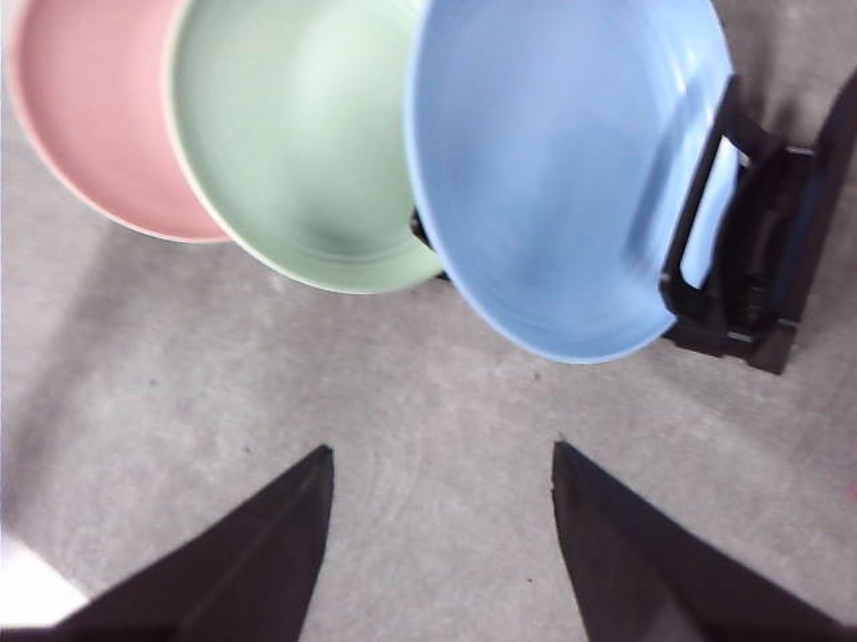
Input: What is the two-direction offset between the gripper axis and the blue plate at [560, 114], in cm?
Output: The gripper should go 6 centimeters right and 6 centimeters up.
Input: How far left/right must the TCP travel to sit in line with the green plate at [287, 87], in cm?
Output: That's 8 centimeters left.
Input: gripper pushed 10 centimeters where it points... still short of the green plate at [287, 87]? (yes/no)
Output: Yes.
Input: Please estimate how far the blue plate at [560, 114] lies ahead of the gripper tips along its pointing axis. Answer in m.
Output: Approximately 0.19 meters.
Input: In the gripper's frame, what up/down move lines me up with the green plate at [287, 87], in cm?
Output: Shift 7 centimeters up.
